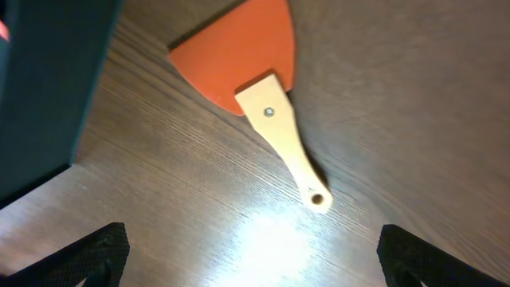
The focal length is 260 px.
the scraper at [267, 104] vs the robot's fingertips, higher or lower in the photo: Higher.
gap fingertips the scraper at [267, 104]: 0.123 m.
